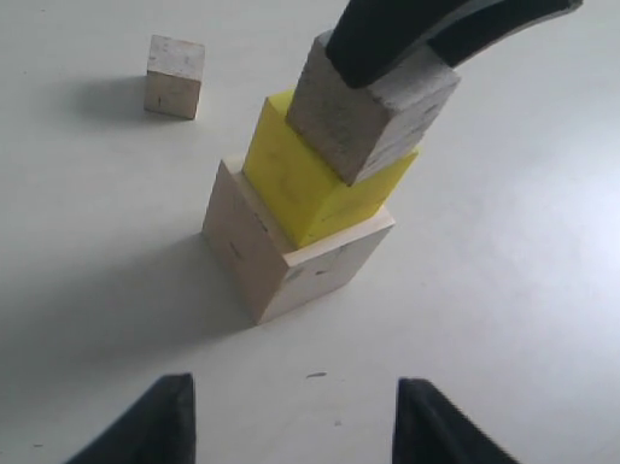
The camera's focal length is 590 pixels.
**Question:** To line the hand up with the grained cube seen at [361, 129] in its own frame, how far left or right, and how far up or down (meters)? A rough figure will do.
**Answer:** right: 0.03 meters and up: 0.04 meters

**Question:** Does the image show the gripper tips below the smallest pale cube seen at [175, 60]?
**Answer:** yes

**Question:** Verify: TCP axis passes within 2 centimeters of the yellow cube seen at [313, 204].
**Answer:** yes

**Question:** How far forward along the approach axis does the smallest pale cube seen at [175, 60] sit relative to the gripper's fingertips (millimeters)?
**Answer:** approximately 351 millimeters

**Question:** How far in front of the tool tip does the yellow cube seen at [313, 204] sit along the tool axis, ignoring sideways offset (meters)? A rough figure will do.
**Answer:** approximately 0.19 meters

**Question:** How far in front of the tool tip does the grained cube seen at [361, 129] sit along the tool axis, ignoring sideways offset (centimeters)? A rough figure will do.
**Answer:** approximately 16 centimeters

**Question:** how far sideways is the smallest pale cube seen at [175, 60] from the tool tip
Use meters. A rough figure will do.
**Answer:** left: 0.09 meters

